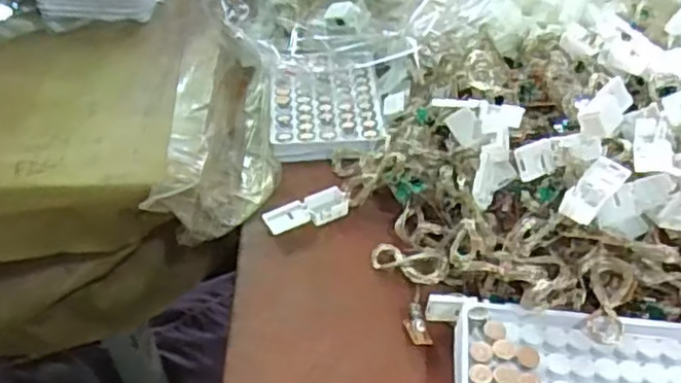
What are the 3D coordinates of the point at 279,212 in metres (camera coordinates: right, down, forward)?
(-0.041, 0.014, 0.446)

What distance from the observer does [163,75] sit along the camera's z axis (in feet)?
1.68

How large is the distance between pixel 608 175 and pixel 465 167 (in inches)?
3.17

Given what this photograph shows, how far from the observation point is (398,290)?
409 mm

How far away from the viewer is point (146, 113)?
0.48m

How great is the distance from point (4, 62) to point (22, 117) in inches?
3.32

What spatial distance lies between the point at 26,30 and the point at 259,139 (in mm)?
257

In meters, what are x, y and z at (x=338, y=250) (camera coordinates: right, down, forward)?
(-0.001, 0.038, 0.436)

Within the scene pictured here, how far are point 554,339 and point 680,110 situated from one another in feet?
0.60

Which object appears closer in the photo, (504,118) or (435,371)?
(435,371)

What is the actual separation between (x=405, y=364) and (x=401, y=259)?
6.8 centimetres

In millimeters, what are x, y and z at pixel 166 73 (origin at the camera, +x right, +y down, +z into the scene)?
(-134, -90, 515)

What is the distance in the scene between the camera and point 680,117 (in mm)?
424

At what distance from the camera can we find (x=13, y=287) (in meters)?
0.50

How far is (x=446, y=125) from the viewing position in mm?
413

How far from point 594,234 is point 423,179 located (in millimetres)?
111

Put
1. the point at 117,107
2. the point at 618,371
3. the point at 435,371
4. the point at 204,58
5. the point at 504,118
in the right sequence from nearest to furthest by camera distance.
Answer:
the point at 618,371 → the point at 435,371 → the point at 504,118 → the point at 117,107 → the point at 204,58

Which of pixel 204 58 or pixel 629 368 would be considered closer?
pixel 629 368

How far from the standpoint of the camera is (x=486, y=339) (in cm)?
33.9

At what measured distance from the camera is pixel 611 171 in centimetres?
38.3

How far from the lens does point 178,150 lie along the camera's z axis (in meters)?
0.44

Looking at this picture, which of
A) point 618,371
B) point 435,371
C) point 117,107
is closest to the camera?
point 618,371
